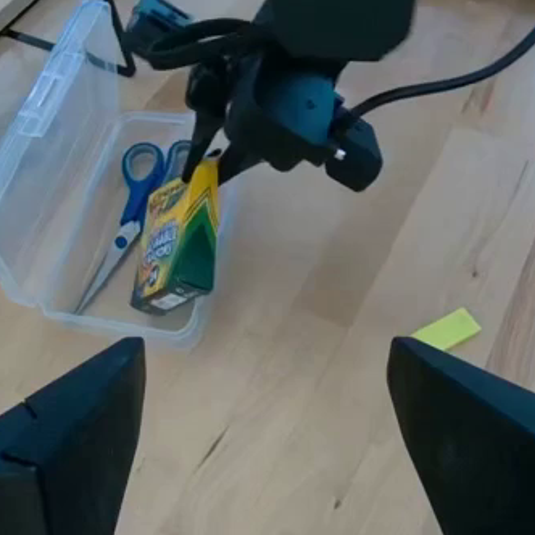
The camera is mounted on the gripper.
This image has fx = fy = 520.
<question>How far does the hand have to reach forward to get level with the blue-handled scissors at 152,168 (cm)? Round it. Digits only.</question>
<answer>40</answer>
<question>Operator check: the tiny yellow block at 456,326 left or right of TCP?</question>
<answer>right</answer>
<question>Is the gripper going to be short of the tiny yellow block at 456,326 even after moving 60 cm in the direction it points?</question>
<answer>No</answer>
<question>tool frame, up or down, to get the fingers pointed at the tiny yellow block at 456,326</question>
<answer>down</answer>
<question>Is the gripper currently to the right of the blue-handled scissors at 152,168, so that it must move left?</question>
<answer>Yes</answer>
